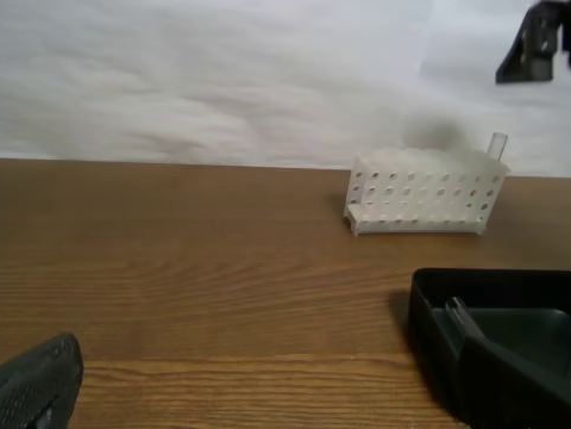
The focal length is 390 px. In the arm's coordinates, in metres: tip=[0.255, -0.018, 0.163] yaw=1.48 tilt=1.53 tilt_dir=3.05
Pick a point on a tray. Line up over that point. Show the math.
Tray: at (538, 340)
Where the gripper would land: below the picture
Error right in the picture ≈ 0.250 m
Error up in the picture ≈ 0.183 m
Picture right, in the arm's axes = (cos(yaw), sin(yaw)) = (cos(1.48), sin(1.48)) = (0.091, 0.996)
Picture up, in the arm's axes = (-sin(yaw), cos(yaw)) = (-0.996, 0.091)
Move = error right × picture right + error up × picture up = 0.250 × (0.091, 0.996) + 0.183 × (-0.996, 0.091) = (-0.160, 0.266) m
Target = tip + move = (0.255, -0.018) + (-0.160, 0.266) = (0.095, 0.248) m
Length of the move = √((-0.160)² + 0.266²) = 0.310 m
Lined up already (within 0.02 m)? 0.310 ≥ 0.02, so no
